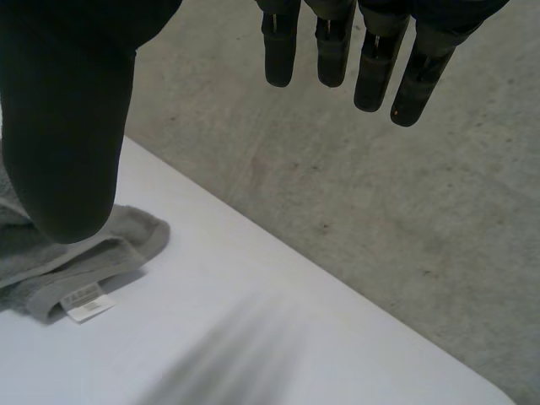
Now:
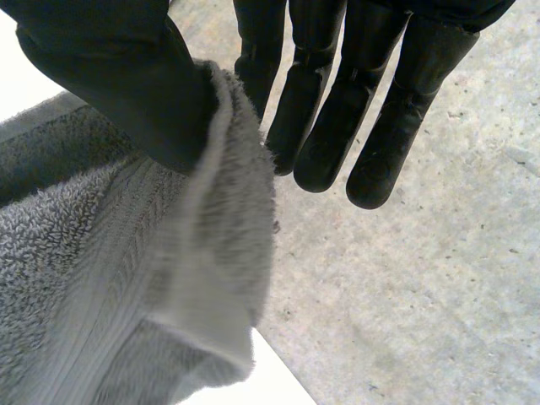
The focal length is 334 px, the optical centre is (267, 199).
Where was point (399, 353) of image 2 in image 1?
[446, 233]
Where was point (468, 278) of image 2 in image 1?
[504, 140]
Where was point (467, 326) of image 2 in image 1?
[511, 188]
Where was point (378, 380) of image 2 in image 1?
[429, 264]
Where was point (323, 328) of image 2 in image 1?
[364, 231]
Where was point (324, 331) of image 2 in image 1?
[365, 233]
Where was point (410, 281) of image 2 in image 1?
[443, 159]
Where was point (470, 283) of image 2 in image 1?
[507, 144]
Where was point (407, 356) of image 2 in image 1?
[455, 234]
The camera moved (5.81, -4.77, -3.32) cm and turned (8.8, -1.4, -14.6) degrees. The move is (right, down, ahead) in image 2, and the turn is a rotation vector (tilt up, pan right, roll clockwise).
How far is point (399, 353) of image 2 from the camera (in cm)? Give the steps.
In image 1: (446, 233)
Lens distortion: small
With the camera's turn undone = (446, 233) rotated by (-8.8, 1.4, 14.6) degrees = (442, 335)
Parallax in x = 442 - 399 = 43 px
Pixels from centre = 442 - 267 = 175 px
Depth = (focal length * move right - pixels from centre * move ahead) / parallax = (334 * 5.81 - 175 * (-3.32)) / 43 = (1940.54 - (-581)) / 43 = 2521.54 / 43 = 58.6 cm
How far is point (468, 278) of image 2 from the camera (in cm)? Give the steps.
In image 1: (504, 140)
Lens distortion: small
With the camera's turn undone = (504, 140) rotated by (-8.8, 1.4, 14.6) degrees = (517, 254)
Parallax in x = 517 - 468 = 49 px
Pixels from centre = 517 - 267 = 250 px
Depth = (focal length * move right - pixels from centre * move ahead) / parallax = (334 * 5.81 - 250 * (-3.32)) / 49 = (1940.54 - (-830)) / 49 = 2770.54 / 49 = 56.5 cm
